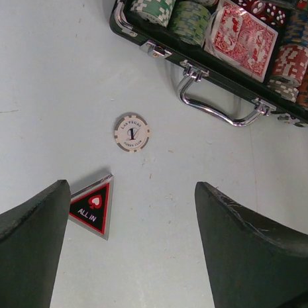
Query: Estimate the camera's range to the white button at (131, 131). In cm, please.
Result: 30.9 cm
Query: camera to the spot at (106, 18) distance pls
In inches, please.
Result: 11.2 in
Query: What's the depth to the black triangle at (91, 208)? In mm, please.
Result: 292 mm
